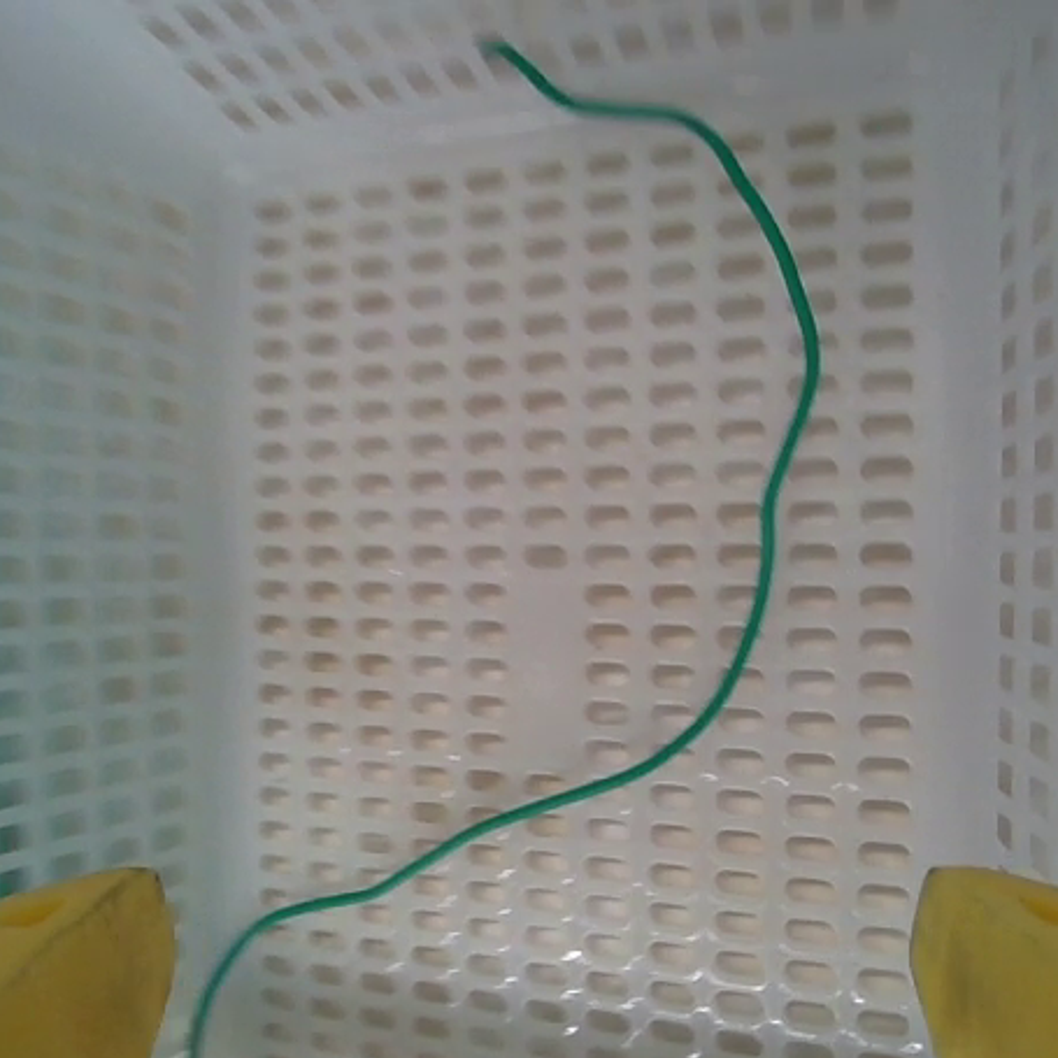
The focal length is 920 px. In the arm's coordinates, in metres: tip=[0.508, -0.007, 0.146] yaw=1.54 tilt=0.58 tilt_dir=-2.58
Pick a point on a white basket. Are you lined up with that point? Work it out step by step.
White basket: at (26, 463)
Spot straight below the gripper: (725, 731)
Gap right in the picture: about -0.153 m
Gap up in the picture: about 0.061 m
Picture right, in the arm's axes = (cos(yaw), sin(yaw)) = (cos(1.54), sin(1.54)) = (0.031, 1.000)
Picture up, in the arm's axes = (-sin(yaw), cos(yaw)) = (-1.000, 0.031)
Move = gap right * picture right + gap up * picture up = -0.153 * (0.031, 1.000) + 0.061 * (-1.000, 0.031) = (-0.066, -0.151) m
Target = tip + move = (0.508, -0.007) + (-0.066, -0.151) = (0.442, -0.158) m
Length of the move = sqrt((-0.066)^2 + (-0.151)^2) = 0.165 m
Lined up (within 0.02 m)? 0.165 >= 0.02, so no
